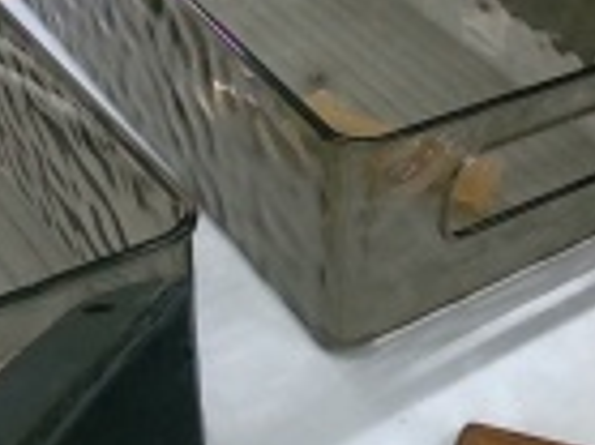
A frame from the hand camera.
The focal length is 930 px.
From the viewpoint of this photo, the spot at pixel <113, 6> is 33.4 cm away.
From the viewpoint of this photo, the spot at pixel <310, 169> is 24.2 cm away.
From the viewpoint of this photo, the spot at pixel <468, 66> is 39.9 cm away.
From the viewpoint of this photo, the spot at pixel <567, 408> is 25.8 cm away.
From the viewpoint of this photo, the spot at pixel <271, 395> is 26.3 cm away.
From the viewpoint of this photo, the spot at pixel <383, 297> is 26.6 cm away.
